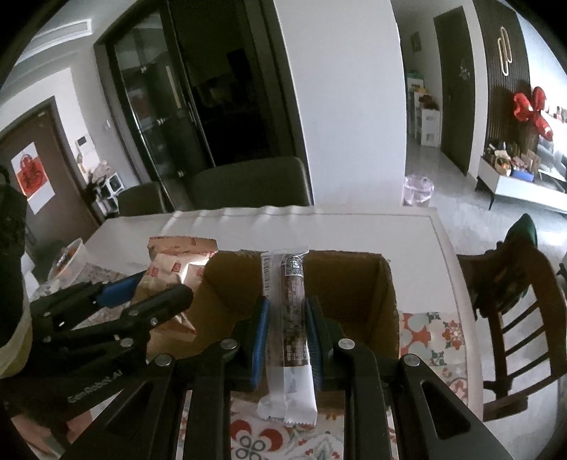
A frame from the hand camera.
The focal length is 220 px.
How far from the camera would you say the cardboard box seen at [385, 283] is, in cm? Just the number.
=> 19
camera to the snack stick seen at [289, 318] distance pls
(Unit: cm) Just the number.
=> 12
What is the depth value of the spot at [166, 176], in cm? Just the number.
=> 168
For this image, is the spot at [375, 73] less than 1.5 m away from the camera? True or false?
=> true
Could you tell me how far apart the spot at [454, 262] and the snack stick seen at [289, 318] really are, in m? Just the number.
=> 0.39
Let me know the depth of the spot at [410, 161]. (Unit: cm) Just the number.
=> 223
